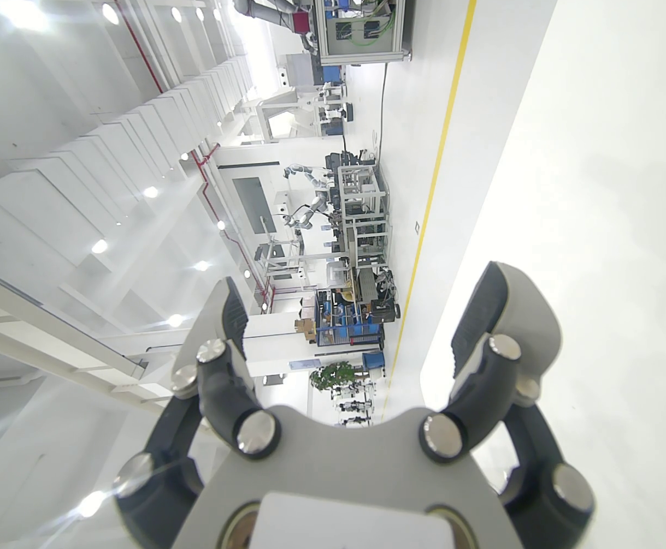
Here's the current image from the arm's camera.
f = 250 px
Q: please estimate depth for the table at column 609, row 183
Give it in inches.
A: The table at column 609, row 183 sits about 7.0 in away.
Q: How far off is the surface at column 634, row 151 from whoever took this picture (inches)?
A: Looks like 6.2 in.
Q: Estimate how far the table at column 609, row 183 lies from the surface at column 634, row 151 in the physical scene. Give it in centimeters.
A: Best guess: 2.6 cm.
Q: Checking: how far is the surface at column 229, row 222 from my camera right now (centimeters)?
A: That's 638.4 cm.
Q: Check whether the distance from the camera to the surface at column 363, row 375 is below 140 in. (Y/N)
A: N.
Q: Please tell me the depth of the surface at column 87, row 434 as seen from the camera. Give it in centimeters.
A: Approximately 447.1 cm.
